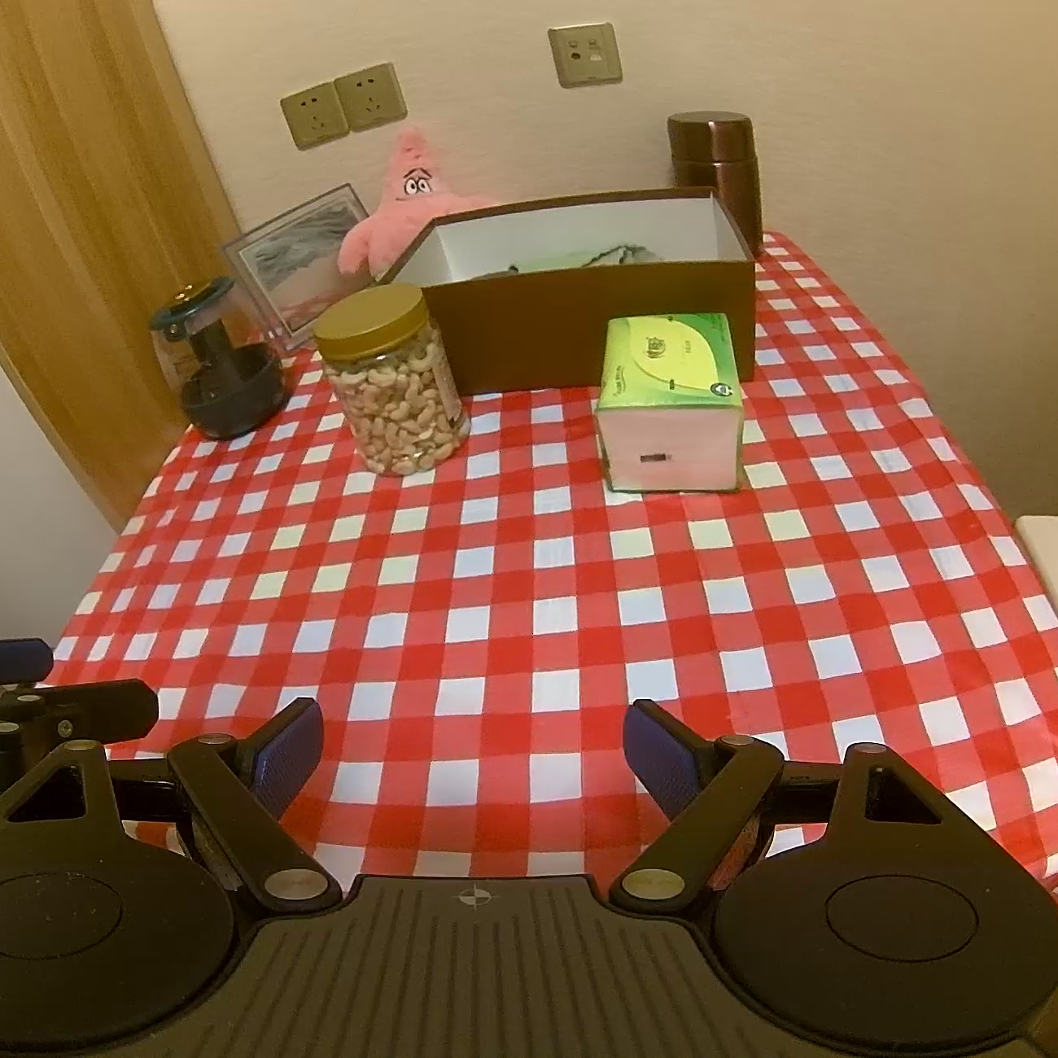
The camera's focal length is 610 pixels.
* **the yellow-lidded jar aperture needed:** 91 millimeters
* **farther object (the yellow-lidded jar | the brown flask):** The brown flask
